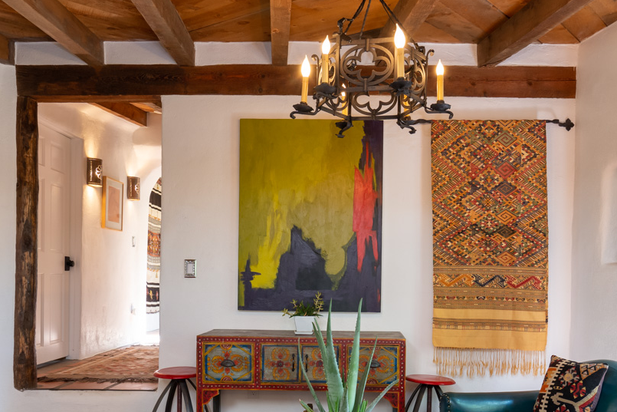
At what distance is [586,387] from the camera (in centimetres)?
248

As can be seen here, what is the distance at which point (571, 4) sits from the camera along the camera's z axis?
9.66 feet

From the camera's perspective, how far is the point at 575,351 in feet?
11.6

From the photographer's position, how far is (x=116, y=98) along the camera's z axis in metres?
4.15

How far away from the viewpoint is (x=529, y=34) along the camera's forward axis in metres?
3.34

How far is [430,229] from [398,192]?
0.35 metres

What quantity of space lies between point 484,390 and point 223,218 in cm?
222

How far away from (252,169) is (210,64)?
793mm

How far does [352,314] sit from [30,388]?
236 centimetres

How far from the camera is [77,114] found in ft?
18.6

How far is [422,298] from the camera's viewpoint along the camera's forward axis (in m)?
3.74

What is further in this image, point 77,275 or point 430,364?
point 77,275

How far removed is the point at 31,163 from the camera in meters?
4.12

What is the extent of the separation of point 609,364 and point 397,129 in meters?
2.07

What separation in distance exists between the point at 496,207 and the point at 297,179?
1393 mm

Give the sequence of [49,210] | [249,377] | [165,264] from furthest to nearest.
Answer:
[49,210] → [165,264] → [249,377]

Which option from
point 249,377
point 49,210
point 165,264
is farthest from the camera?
point 49,210

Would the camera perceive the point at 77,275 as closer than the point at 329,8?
No

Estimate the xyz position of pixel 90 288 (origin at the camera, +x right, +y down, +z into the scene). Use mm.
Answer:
(-2221, 874, 5631)

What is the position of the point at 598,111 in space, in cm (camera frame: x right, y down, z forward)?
(188, -59, 351)

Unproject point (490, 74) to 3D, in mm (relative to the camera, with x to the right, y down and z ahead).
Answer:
(1295, -901, 3908)

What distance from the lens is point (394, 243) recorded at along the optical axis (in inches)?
150

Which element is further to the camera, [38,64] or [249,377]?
[38,64]
